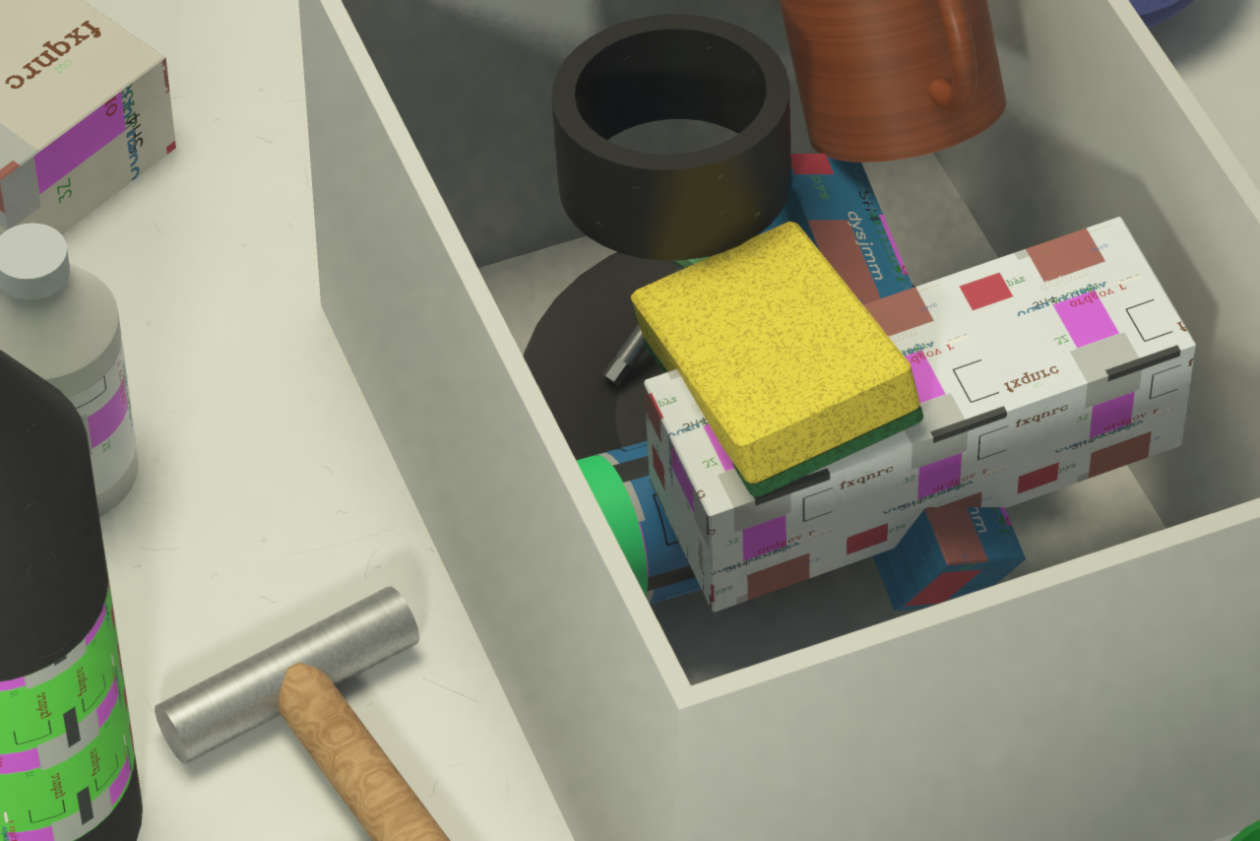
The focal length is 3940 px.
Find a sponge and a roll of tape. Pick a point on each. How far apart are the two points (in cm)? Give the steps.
Sponge: pixel (779, 357), depth: about 150.7 cm
Roll of tape: pixel (678, 186), depth: about 153.3 cm
Difference in the image plane: about 7.7 cm
Depth difference = 153.3 - 150.7 = 2.6 cm
Straight-line distance = sqrt(difference in the image plane^2 + depth difference^2) = sqrt(7.7^2 + 2.6^2) = 8.1 cm
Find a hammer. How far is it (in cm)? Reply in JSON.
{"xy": [314, 710], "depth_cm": 159.1}
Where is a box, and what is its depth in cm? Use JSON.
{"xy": [992, 430], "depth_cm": 152.0}
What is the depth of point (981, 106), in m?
1.608
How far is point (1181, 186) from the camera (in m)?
1.561
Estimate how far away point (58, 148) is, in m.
1.744
